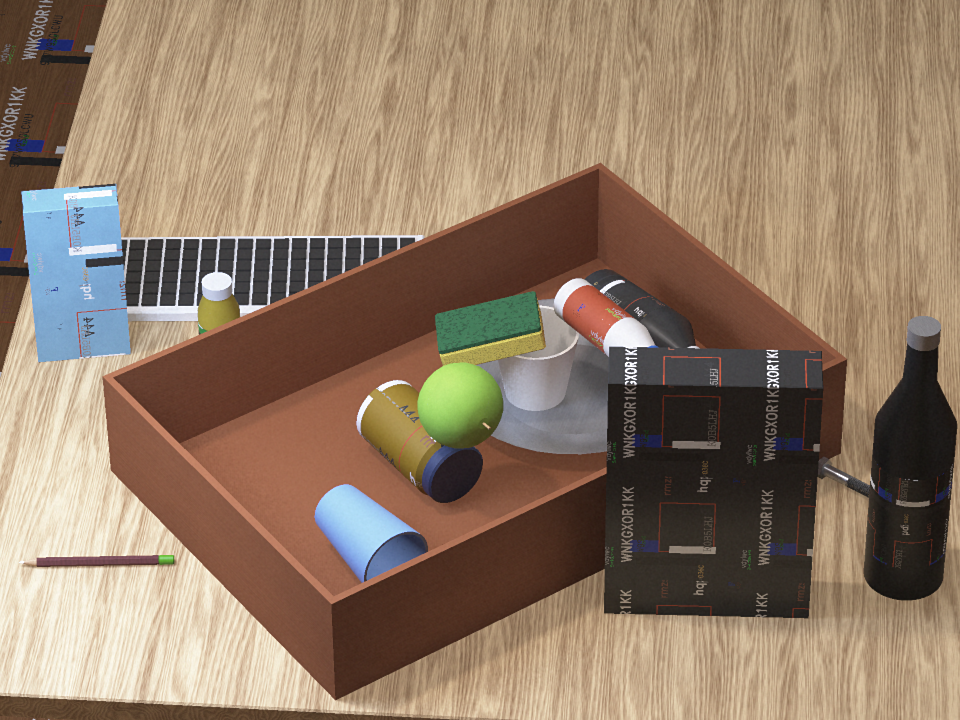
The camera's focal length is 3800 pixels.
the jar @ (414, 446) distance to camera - 368 centimeters
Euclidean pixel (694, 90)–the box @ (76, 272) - 81 centimeters
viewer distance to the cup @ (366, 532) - 357 centimeters
